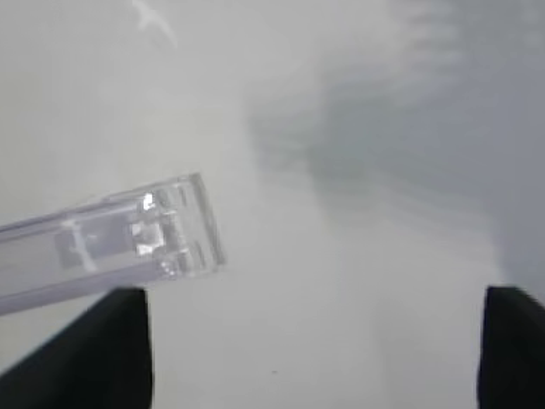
Q: Camera distance of pixel (348, 292)? (Unit: inches)
A: 10.8 inches.
Q: camera to pixel (233, 326) distance pls
(Unit: inches)
A: 11.2 inches.
Q: Tell me the distance from the viewpoint to pixel (193, 66). (Unit: inches)
A: 10.2 inches.
Q: Does the gap between the lens and pixel (85, 79) exceed 6 inches?
A: Yes.
